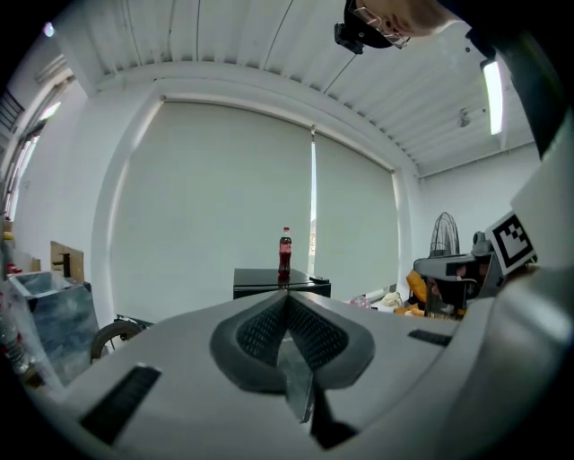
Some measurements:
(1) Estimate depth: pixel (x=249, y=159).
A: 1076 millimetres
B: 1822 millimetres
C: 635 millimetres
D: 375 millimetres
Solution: A
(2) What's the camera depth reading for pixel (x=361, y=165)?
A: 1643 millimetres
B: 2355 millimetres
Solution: A
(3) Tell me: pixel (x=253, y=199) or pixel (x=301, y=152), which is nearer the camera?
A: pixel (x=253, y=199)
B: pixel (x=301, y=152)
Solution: A
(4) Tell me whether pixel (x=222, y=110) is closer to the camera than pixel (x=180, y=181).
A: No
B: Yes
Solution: A
